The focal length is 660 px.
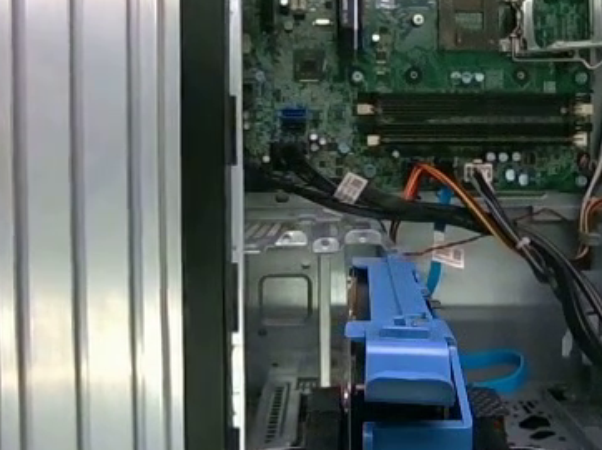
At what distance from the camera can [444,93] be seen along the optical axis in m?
0.439

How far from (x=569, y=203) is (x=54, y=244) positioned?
0.366 metres

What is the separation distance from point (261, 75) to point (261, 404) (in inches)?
8.48

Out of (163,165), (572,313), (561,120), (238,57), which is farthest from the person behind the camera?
(163,165)

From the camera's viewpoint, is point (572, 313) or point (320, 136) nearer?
point (572, 313)

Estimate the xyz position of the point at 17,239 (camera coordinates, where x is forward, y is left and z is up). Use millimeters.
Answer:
(486, 200, -10)

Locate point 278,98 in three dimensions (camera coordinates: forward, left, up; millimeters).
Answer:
(447, 15, 86)

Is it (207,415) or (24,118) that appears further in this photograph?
(24,118)

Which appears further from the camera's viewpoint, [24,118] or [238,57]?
[24,118]

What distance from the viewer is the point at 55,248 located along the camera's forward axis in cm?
48.3

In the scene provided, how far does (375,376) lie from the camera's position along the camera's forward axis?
0.133 meters

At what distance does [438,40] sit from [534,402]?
0.865ft

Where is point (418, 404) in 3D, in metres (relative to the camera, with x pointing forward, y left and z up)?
(0.135, -0.024, -0.036)

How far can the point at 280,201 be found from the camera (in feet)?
1.509

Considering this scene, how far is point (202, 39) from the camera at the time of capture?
291 mm

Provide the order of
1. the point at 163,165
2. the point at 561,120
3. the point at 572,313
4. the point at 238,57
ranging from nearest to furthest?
the point at 238,57 < the point at 572,313 < the point at 561,120 < the point at 163,165

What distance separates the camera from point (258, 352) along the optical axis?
0.479 metres

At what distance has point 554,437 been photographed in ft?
1.352

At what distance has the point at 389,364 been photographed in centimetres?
13.5

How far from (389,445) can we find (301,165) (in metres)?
0.272

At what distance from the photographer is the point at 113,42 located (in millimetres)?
467

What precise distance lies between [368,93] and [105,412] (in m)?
0.292

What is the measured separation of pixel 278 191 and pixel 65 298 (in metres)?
0.170
